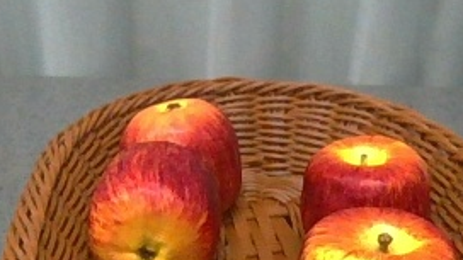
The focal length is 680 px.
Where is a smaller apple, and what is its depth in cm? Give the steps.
Pixel: (361, 170)
Endpoints: (302, 186), (427, 172)
Apparent span = √((427 − 302)² + (186 − 172)²) = 126 px
Actual span ≈ 6.3 cm
Depth = focal length × actual span ÷ apparent span = 680 × 6.3 ÷ 126 = 34.0 cm
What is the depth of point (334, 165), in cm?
34.3
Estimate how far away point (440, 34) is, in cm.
67.0
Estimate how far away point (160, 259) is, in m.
0.318
